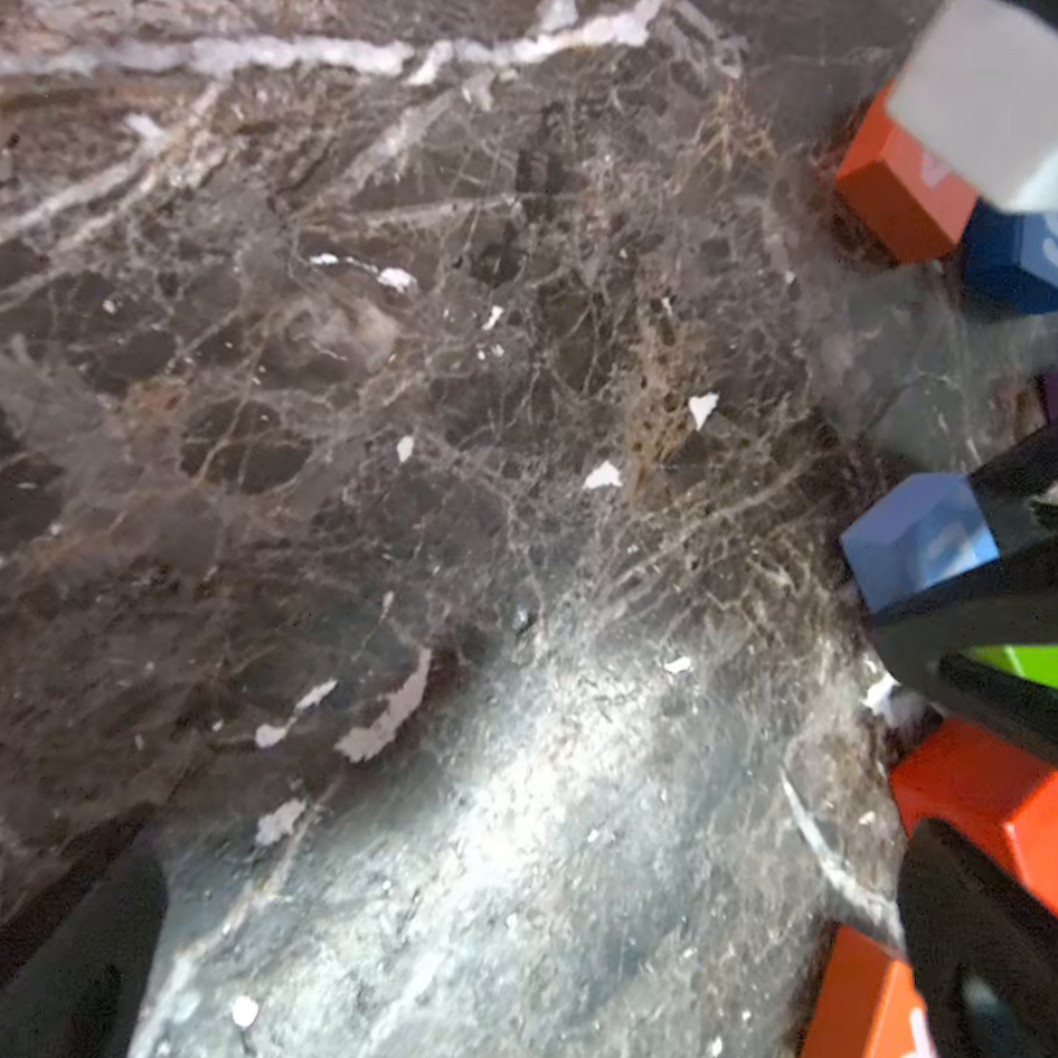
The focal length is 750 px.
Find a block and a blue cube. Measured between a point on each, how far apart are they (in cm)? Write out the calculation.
Block: at (899, 186), depth ≈ 16.9 cm
Blue cube: at (922, 535), depth ≈ 16.1 cm
Difference in the image plane ≈ 7.2 cm
Depth difference = 16.9 - 16.1 = 0.8 cm
Straight-line distance = sqrt(difference in the image plane^2 + depth difference^2) = sqrt(7.2^2 + 0.8^2) = 7.2 cm
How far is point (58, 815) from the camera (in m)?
0.112
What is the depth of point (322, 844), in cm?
12.6
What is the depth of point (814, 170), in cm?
17.8
